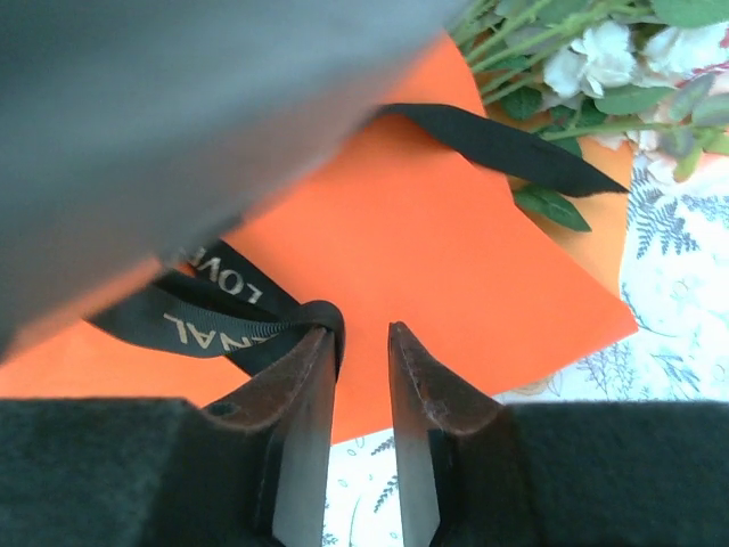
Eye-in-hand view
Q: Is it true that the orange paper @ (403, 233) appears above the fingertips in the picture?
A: yes
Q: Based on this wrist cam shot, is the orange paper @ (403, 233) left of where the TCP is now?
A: no
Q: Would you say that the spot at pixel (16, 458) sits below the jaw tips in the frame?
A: yes
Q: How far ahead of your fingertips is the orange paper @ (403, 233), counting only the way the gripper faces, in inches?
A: 3.1 in
